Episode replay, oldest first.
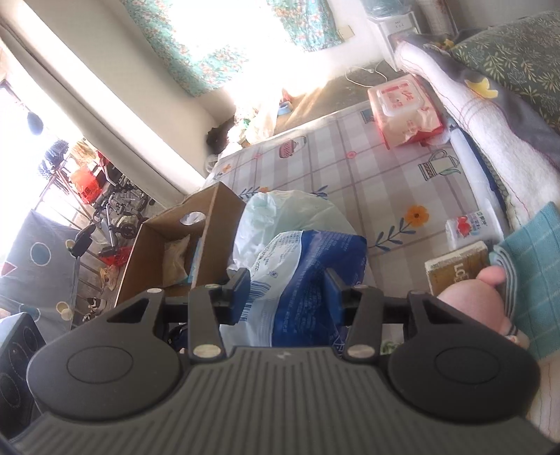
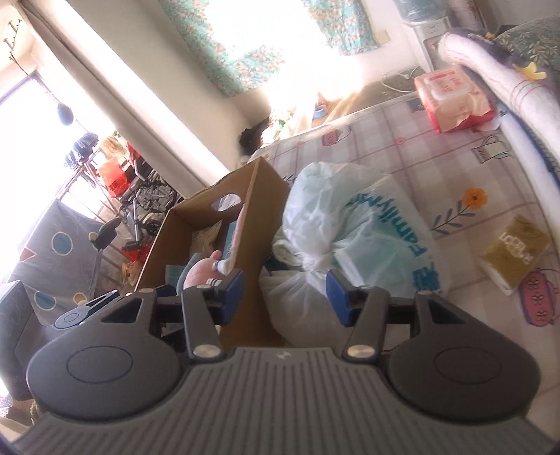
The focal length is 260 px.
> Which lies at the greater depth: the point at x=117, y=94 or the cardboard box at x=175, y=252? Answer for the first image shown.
the point at x=117, y=94
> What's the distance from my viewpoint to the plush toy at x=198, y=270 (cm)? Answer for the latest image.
42.4 cm
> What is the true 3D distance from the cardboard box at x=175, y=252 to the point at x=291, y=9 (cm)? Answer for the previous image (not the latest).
159.0 cm
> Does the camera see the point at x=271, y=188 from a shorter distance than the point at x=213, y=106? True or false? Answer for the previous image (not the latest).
true
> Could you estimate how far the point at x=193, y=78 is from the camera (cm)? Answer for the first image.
169.0 cm
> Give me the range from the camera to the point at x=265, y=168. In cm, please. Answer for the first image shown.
63.0 cm
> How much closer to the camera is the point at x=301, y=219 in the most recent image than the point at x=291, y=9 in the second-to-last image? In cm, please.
99.4 cm
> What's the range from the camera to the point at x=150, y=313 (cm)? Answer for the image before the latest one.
7.1 cm
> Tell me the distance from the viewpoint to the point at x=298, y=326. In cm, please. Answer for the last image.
27.6 cm
